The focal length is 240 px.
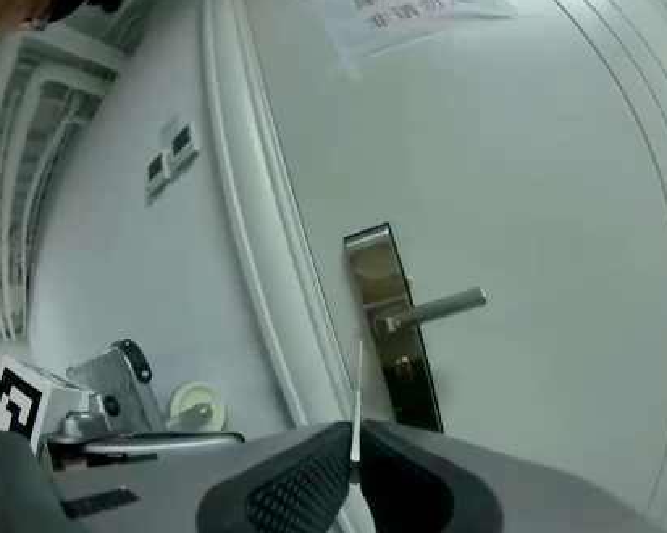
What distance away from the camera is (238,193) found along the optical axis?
40.3 centimetres

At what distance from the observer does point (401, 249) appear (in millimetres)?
331

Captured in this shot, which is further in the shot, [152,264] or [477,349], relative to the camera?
[152,264]

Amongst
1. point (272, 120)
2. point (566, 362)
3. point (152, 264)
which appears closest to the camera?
point (566, 362)

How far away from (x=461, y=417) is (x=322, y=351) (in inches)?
9.40

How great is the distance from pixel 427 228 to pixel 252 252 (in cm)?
26.9

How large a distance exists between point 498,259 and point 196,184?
1.850 feet

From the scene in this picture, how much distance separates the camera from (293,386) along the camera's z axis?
366 mm

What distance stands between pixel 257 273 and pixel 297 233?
0.300ft

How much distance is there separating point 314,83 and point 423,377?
0.51m

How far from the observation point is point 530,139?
0.26 meters

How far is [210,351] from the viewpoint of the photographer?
1.537 ft

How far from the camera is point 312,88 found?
38.5 centimetres

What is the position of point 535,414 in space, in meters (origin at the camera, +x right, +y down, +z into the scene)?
(0.294, 0.208, 0.245)

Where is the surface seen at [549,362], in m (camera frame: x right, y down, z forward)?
(0.298, 0.124, 0.245)

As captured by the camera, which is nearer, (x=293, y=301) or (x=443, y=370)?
(x=443, y=370)

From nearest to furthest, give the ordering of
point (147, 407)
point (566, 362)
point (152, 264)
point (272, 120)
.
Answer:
point (566, 362), point (147, 407), point (272, 120), point (152, 264)

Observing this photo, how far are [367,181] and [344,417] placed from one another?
0.37 meters

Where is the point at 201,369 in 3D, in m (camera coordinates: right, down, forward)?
(-0.302, 0.222, 0.485)

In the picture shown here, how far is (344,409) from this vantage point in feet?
1.17

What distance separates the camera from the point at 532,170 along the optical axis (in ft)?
0.86

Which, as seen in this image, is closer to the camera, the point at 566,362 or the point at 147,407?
the point at 566,362

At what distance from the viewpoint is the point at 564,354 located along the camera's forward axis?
0.24 meters
